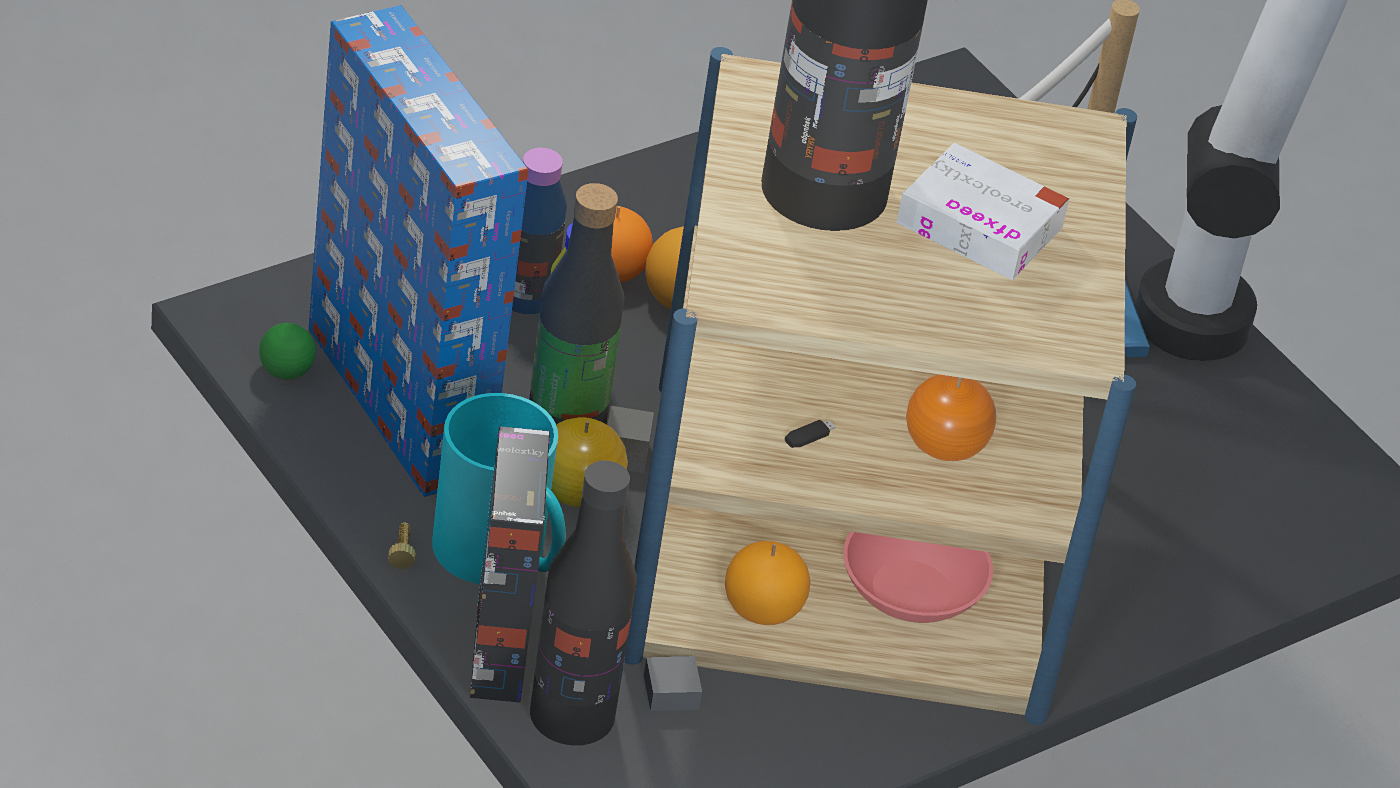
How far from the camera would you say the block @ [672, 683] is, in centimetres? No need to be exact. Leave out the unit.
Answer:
273
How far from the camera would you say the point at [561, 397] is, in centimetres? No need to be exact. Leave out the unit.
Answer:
287
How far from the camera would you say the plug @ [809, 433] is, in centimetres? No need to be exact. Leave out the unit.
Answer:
270
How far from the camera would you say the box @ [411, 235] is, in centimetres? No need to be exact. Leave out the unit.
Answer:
275
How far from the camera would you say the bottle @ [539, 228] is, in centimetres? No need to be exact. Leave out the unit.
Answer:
297
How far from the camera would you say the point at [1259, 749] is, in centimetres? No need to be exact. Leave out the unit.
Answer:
367
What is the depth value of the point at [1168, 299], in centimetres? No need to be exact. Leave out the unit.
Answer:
308
